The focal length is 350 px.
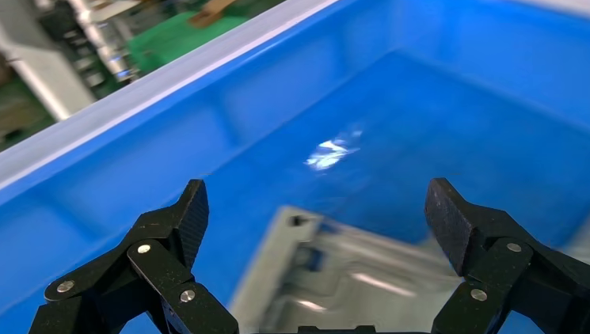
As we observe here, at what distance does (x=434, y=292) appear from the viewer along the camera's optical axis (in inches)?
7.74

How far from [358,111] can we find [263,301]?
19.8 cm

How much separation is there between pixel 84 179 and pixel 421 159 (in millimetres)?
246

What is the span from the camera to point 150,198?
10.54 inches

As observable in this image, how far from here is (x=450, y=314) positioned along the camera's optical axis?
0.256 feet

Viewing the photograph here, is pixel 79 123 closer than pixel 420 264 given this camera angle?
No

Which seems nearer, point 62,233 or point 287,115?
point 62,233

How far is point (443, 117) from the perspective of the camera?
29.8 cm

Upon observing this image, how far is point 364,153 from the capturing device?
0.29 m

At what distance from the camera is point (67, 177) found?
0.22 m

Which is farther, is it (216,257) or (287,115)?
(287,115)

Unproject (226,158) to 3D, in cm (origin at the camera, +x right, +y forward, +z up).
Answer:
(-6.0, 29.9, 0.7)

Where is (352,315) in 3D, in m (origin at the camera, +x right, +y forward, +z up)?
(0.033, 0.197, -0.085)

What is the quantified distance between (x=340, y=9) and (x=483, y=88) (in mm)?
147

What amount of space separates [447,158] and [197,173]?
20.2cm

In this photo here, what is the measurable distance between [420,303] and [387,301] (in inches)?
0.70

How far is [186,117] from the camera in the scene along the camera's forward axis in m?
0.25

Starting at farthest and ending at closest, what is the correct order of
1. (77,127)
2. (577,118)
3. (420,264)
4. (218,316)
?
(77,127), (577,118), (420,264), (218,316)

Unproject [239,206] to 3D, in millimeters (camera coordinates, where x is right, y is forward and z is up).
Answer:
(-44, 271, -31)

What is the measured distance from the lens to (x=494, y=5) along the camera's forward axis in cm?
26.8

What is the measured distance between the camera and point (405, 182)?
263mm

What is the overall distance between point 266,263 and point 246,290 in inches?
0.74

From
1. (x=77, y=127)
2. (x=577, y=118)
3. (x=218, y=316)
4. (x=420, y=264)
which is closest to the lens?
(x=218, y=316)
